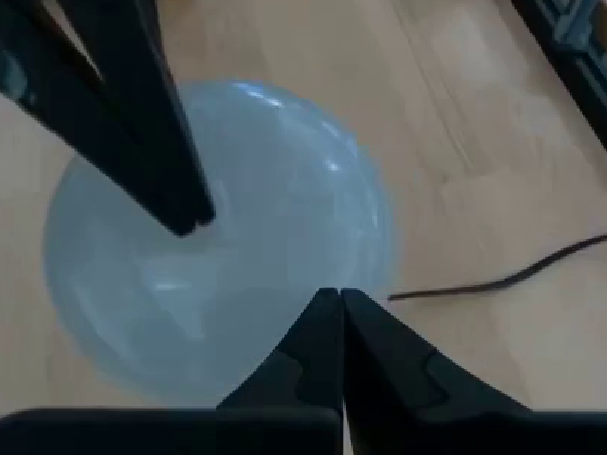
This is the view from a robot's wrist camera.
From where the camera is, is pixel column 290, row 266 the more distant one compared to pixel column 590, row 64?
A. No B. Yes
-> A.
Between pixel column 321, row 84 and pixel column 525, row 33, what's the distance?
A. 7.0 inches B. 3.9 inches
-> A.
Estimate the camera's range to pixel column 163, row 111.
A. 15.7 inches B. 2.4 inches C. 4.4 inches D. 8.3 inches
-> C.
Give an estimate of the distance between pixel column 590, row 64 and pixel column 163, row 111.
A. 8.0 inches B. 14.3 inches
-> B.
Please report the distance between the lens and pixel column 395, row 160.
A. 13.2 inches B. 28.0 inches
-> A.
